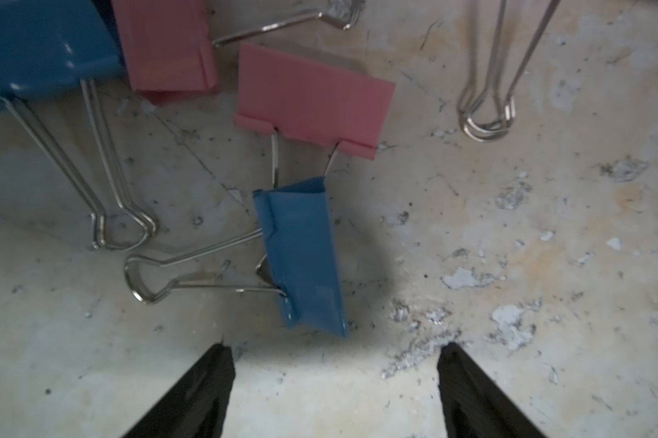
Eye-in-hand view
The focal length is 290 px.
Q: Is the blue binder clip at (31, 37) positioned less than 60 mm from the arm's fingertips? Yes or no?
A: No.
